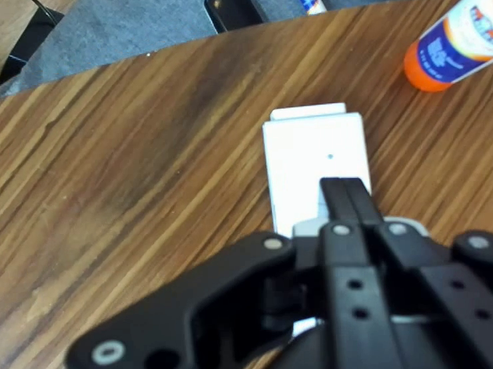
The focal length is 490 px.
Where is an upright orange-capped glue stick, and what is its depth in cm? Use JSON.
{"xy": [463, 40], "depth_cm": 18.1}
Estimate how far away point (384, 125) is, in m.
0.23
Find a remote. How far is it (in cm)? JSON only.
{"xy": [310, 148], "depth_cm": 21.0}
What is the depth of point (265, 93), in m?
0.23
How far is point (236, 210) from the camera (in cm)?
22.1
